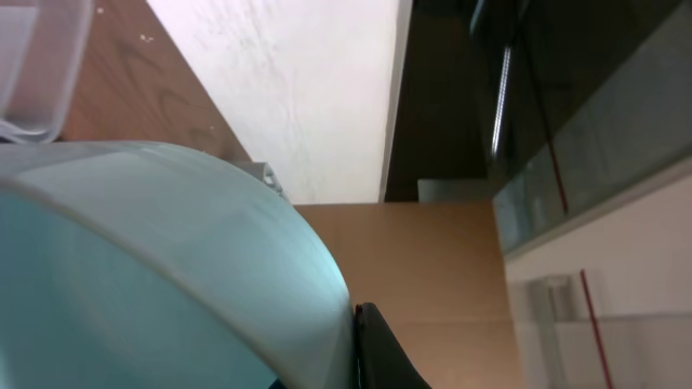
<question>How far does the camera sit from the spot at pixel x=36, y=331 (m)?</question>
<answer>0.111 meters.</answer>
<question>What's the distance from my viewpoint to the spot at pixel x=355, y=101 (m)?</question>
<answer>0.724 meters.</answer>
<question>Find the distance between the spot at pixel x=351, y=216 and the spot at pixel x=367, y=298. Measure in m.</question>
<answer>0.291 meters.</answer>
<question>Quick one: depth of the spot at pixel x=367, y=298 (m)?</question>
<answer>1.143 meters.</answer>
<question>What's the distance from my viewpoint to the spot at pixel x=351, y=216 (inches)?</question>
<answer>49.7 inches.</answer>
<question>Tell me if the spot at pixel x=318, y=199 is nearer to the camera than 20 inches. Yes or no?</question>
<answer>No.</answer>
